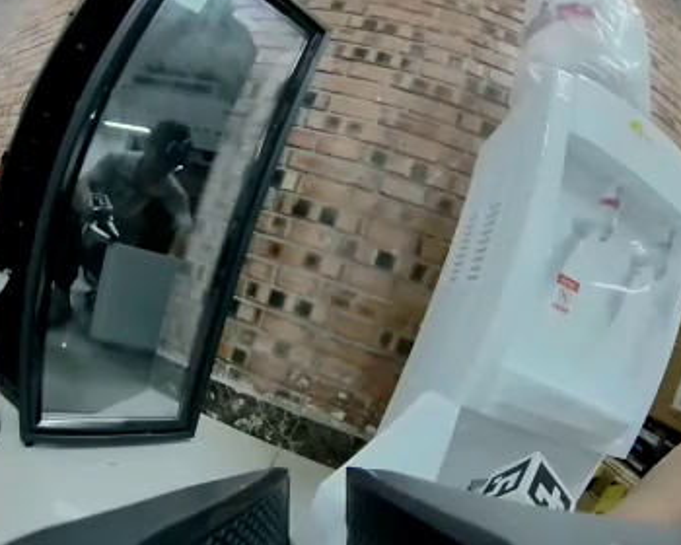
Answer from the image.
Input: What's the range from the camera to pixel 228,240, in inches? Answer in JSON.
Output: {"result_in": 22.8}
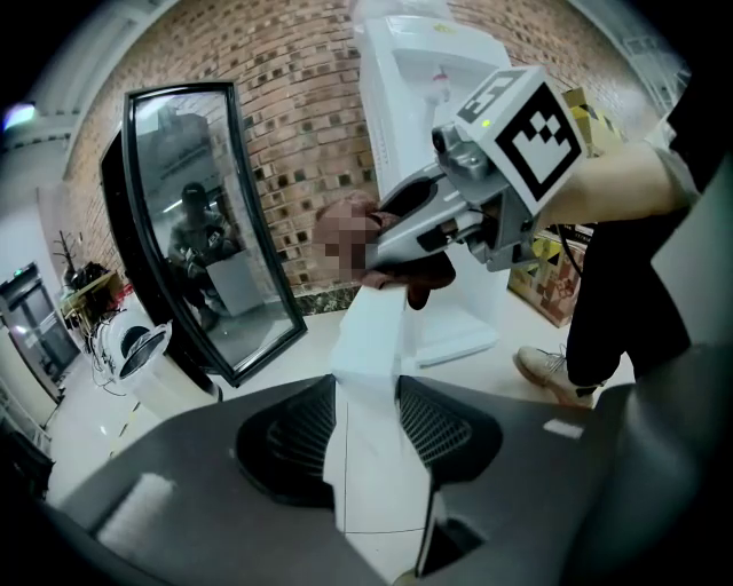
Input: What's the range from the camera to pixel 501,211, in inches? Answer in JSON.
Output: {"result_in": 3.5}
